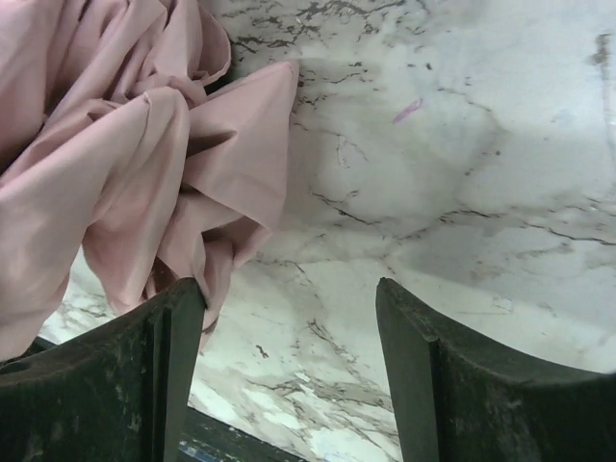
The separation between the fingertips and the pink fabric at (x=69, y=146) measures 8.1 cm.
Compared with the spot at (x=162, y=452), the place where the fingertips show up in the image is higher.
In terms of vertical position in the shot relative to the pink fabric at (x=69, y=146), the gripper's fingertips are further down.
